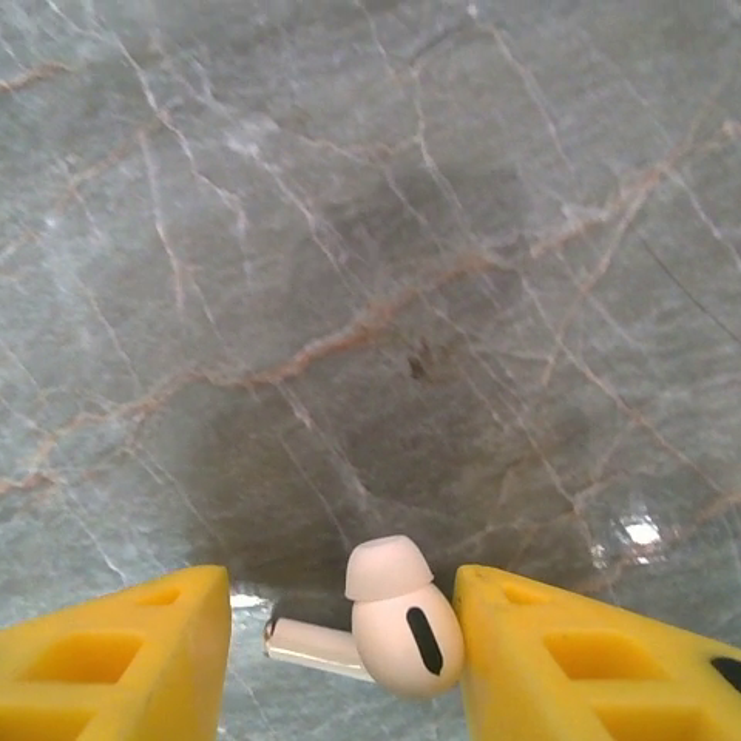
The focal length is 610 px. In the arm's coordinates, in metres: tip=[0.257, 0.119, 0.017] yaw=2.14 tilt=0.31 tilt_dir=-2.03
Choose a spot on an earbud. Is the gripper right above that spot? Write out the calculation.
Earbud: pixel (403, 621)
Where the gripper would land: (342, 592)
Gap right in the image ≈ 0.009 m
Gap up in the image ≈ 0.001 m
Image right, in the arm's axes = (cos(yaw), sin(yaw)) = (cos(2.14), sin(2.14)) = (-0.539, 0.842)
Image up, in the arm's axes = (-sin(yaw), cos(yaw)) = (-0.842, -0.539)
Move = gap right * image right + gap up * image up = 0.009 * (-0.539, 0.842) + 0.001 * (-0.842, -0.539) = (-0.006, 0.007) m
Goal = tip + move = (0.257, 0.119) + (-0.006, 0.007) = (0.251, 0.126) m
Length of the move = sqrt((-0.006)^2 + 0.007^2) = 0.009 m
Lined up (within 0.02 m)? 0.009 < 0.02, so yes
